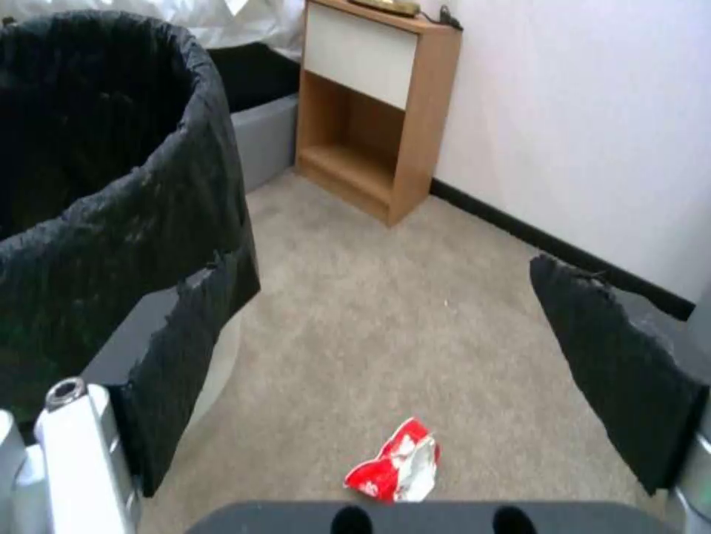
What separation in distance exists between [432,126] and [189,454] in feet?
3.293

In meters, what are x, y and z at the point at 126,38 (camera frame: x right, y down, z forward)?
(-0.230, -0.173, 0.364)

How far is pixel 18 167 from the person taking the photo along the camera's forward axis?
36.6 centimetres

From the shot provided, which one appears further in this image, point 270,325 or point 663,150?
point 663,150

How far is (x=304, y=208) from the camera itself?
3.744ft

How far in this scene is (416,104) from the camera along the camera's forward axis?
1.054 meters

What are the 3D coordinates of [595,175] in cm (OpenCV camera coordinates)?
(73.4, -21.3, 110.5)

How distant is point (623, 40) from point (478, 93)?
0.395 metres

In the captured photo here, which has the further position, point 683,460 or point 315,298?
point 315,298

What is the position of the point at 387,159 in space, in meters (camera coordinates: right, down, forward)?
(0.120, -0.307, 1.364)

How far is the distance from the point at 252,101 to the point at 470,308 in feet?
2.592

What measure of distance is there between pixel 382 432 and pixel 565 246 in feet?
2.938

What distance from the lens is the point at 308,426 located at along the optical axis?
2.027 ft

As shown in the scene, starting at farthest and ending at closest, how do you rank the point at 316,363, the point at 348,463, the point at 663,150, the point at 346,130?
the point at 346,130 → the point at 663,150 → the point at 316,363 → the point at 348,463

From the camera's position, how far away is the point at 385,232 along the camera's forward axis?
1128mm

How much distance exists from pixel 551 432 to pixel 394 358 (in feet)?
1.052

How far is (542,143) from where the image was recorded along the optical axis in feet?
3.809

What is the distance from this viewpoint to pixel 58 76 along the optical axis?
0.365m

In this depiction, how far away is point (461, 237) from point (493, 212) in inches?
7.44

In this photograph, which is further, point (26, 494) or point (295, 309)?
point (295, 309)

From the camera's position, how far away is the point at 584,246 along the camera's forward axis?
1.169 meters

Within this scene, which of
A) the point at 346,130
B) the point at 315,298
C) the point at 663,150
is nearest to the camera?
the point at 315,298

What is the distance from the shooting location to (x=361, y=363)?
739mm
